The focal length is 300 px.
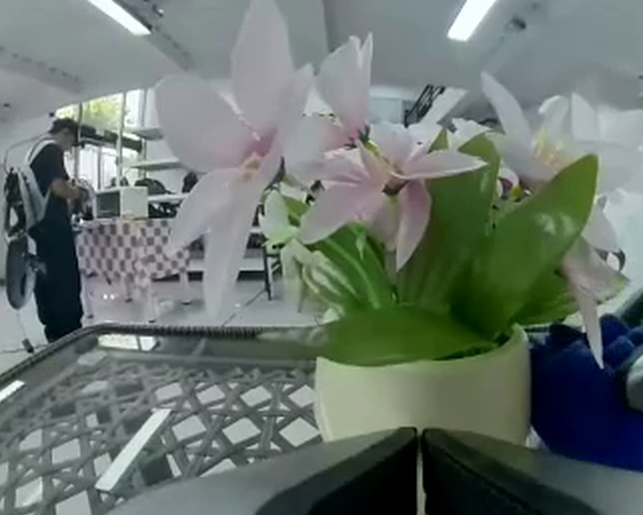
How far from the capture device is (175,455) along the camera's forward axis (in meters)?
0.173

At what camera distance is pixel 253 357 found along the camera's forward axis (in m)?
0.304

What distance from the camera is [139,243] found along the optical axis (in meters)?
2.212

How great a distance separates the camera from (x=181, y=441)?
186mm

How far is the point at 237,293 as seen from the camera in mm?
3095

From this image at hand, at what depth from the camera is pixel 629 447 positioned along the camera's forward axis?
69 mm

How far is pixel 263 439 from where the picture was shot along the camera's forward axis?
0.613 feet

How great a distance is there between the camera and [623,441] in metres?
0.071
